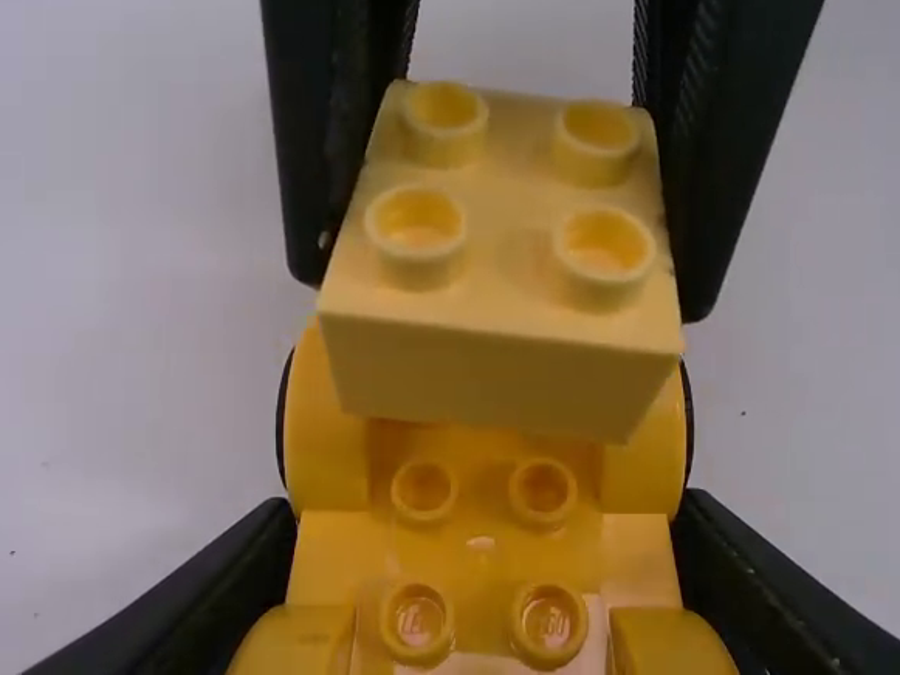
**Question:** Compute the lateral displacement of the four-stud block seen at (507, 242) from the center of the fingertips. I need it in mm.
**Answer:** Right by 2mm

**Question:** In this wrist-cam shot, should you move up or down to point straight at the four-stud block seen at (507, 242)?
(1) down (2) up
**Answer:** (2)

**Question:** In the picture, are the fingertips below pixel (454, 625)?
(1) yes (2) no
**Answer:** (2)

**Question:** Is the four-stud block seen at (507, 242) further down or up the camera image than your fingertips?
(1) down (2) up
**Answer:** (2)

